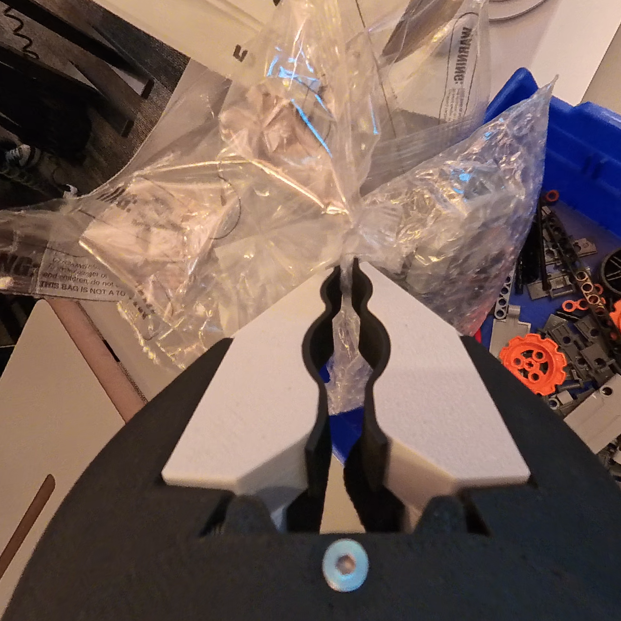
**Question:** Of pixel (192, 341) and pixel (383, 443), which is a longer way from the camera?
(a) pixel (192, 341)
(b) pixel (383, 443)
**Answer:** a

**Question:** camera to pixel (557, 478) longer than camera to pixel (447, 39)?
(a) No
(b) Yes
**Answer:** a

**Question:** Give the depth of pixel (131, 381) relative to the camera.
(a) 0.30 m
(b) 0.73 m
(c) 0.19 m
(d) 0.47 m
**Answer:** d

